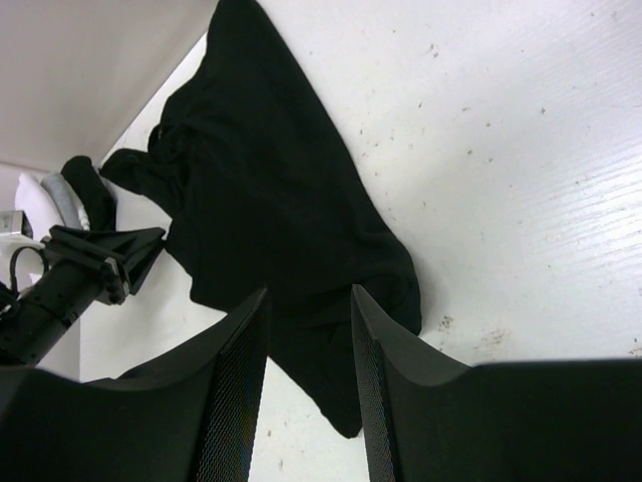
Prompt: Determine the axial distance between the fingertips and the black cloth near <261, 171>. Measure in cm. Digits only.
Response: 21.3

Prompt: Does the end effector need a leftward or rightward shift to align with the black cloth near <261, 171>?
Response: left

